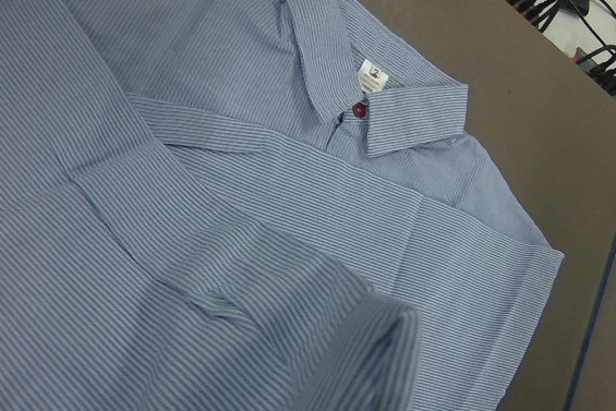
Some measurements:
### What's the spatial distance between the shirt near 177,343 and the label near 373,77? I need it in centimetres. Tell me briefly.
Estimated: 27.1 centimeters.

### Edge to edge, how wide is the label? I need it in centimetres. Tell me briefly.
About 2.4 centimeters, judging by the image.

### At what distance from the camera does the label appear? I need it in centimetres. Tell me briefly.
Somewhere near 42.5 centimeters.

